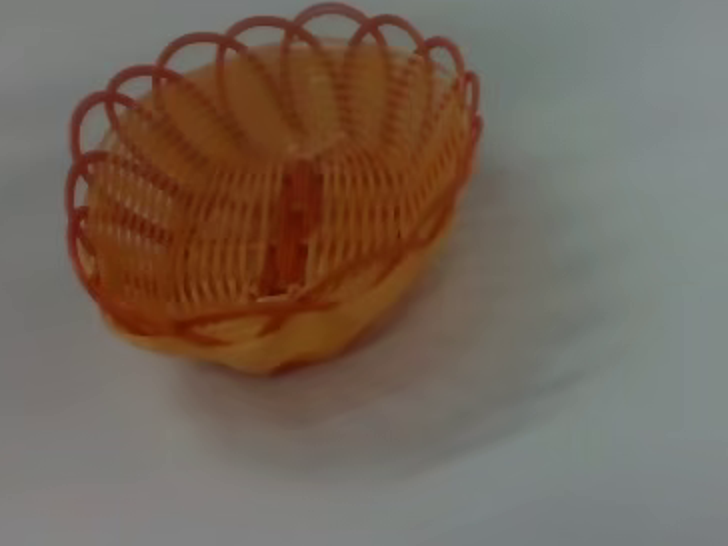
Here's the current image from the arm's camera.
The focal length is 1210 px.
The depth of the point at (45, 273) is 0.417 m.
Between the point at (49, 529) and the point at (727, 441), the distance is 0.178 m.
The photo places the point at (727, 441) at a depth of 0.314 m.
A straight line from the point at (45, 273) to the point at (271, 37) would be 0.181 m long.
